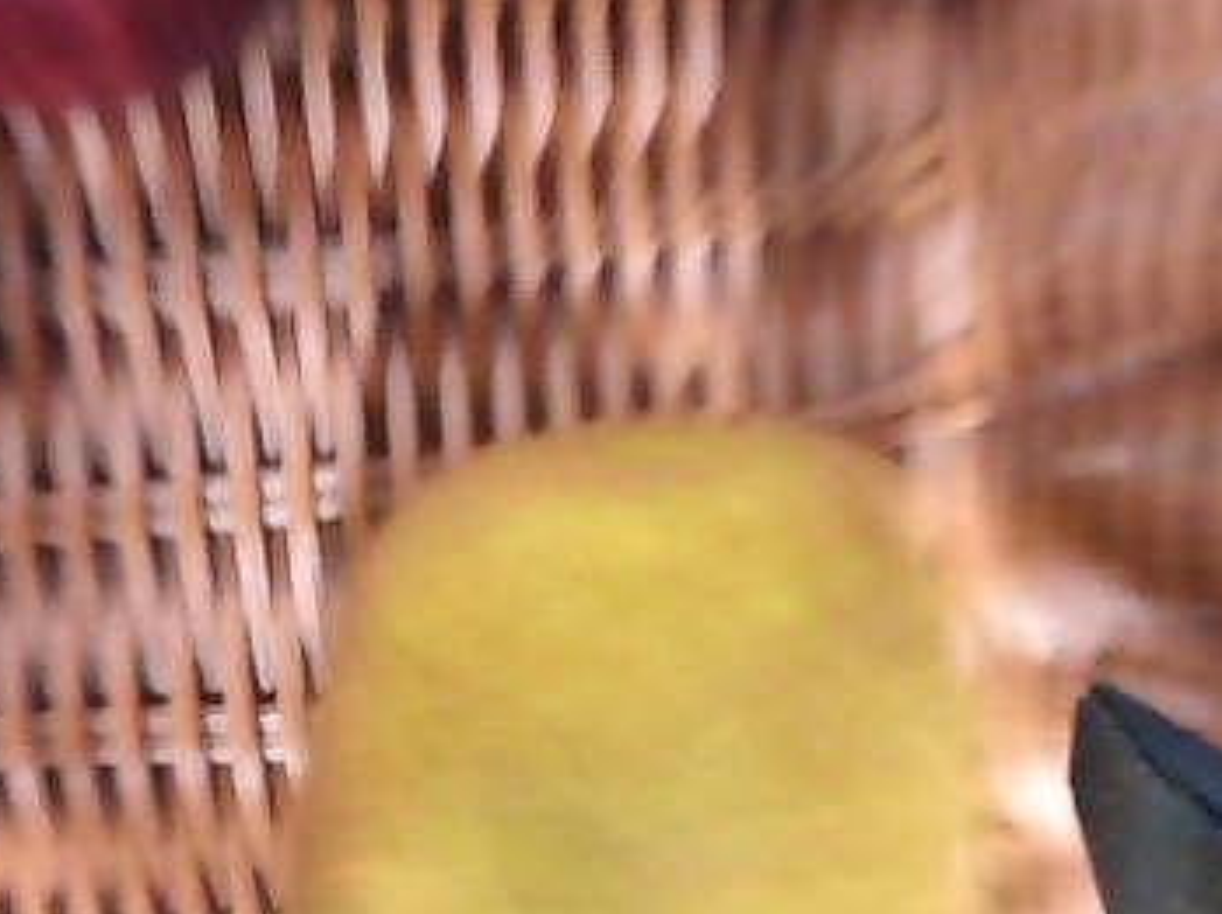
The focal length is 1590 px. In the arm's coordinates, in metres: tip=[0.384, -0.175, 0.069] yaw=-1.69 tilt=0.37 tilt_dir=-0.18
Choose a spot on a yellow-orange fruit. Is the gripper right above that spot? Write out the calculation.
Yellow-orange fruit: at (649, 817)
Going straight down, the gripper lands at: (548, 741)
Error right in the picture ≈ 0.006 m
Error up in the picture ≈ -0.001 m
Picture right, in the arm's axes = (cos(yaw), sin(yaw)) = (cos(-1.69), sin(-1.69)) = (-0.119, -0.993)
Picture up, in the arm's axes = (-sin(yaw), cos(yaw)) = (0.993, -0.119)
Move = error right · picture right + error up · picture up = 0.006 · (-0.119, -0.993) + (-0.001) · (0.993, -0.119) = (-0.002, -0.006) m
Goal = tip + move = (0.384, -0.175) + (-0.002, -0.006) = (0.382, -0.181) m
Distance to move = √((-0.002)² + (-0.006)²) = 0.006 m
Lined up (within 0.02 m)? 0.006 < 0.02, so yes
